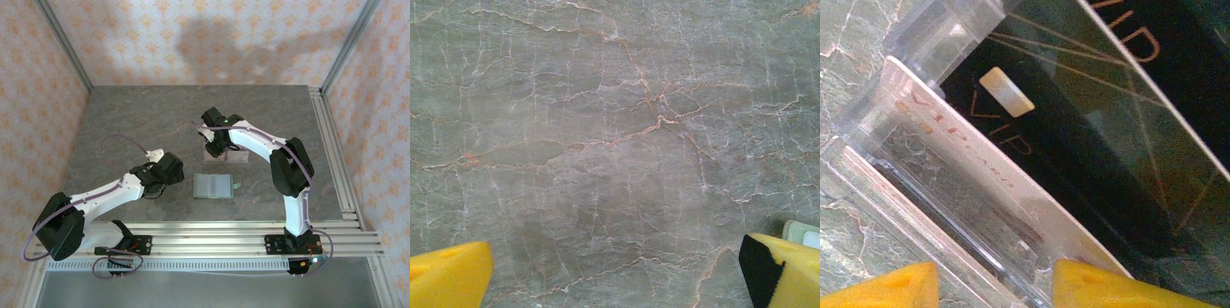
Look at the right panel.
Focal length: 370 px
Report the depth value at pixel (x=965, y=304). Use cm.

15.7 centimetres

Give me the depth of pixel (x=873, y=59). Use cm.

13.0 centimetres

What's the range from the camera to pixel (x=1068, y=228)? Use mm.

83 millimetres

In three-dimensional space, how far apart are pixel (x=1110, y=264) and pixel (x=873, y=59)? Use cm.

10.6 centimetres

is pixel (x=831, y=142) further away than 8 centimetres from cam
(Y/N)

Y

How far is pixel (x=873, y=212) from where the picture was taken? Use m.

0.141 metres

